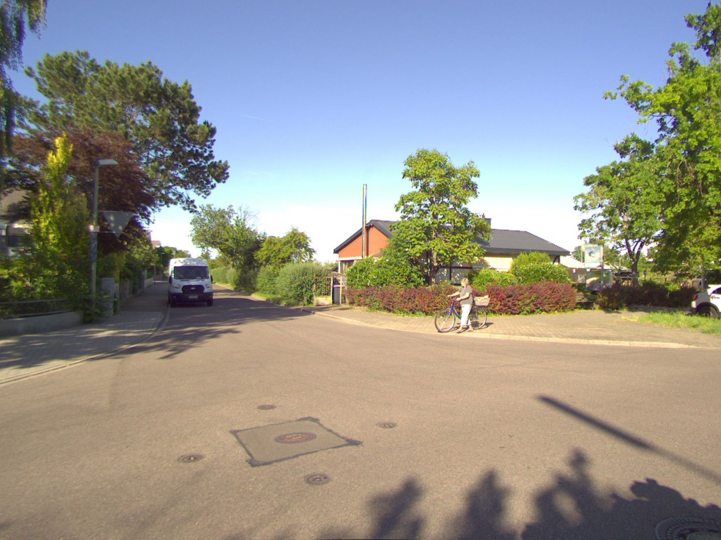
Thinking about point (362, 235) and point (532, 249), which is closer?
point (532, 249)

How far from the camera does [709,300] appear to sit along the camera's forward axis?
17.8 metres

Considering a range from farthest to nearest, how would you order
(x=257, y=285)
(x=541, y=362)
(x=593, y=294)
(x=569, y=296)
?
(x=257, y=285) > (x=593, y=294) > (x=569, y=296) > (x=541, y=362)

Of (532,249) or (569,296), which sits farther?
(532,249)

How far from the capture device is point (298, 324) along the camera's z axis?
43.1ft

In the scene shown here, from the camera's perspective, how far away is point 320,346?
29.9 feet

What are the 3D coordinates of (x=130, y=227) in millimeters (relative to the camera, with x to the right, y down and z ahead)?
(-8383, -1494, 16401)

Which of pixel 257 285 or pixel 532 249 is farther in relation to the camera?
pixel 257 285

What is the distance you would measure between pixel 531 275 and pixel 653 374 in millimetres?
15440

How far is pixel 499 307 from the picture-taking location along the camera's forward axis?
17.6 metres

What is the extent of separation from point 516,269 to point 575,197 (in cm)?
1126

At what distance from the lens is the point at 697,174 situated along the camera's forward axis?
13.3 meters

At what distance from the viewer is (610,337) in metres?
11.6

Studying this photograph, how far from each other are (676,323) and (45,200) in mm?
20949

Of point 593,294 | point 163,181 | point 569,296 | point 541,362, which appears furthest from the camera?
point 163,181

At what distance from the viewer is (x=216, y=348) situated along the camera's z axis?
9.09 meters

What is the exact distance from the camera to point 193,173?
3000 centimetres

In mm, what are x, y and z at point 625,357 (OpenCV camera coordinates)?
(5345, 1711, 8827)

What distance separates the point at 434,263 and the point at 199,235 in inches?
1553

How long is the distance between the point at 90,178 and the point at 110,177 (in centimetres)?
118

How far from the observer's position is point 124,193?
15.5 meters

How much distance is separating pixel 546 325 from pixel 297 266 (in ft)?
47.1

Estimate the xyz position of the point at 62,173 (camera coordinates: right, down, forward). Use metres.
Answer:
(-9.29, -2.90, 14.04)
